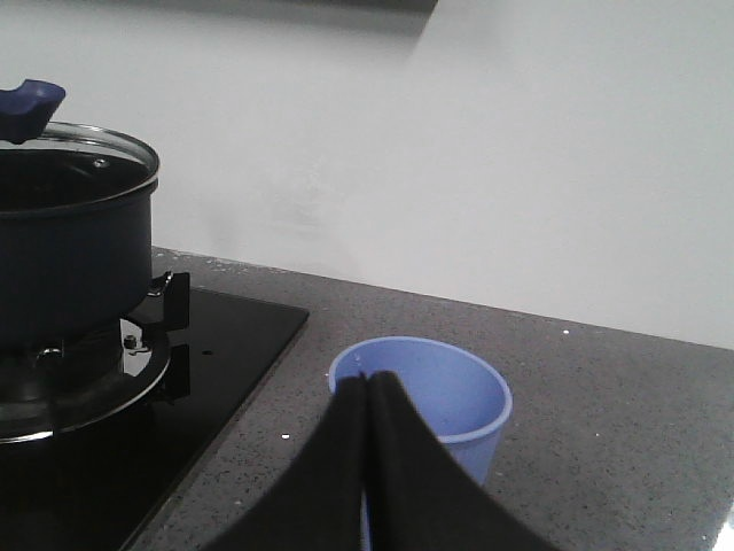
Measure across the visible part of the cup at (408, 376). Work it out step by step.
Physical span ≈ 8.2 cm
Endpoints: (355, 344), (500, 432)
Apparent span = sqrt((500 - 355)^2 + (432 - 344)^2) = 170 px
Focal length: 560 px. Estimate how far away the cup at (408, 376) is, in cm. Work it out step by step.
Distance from the camera = focal length * physical span / apparent span = 560 * 8.2 / 170 = 27.0 cm
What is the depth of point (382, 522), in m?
0.074
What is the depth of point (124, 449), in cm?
33.5
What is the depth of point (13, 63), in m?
0.622
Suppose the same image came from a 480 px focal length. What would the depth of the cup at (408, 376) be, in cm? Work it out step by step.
Distance from the camera = focal length * physical span / apparent span = 480 * 8.2 / 170 = 23.2 cm
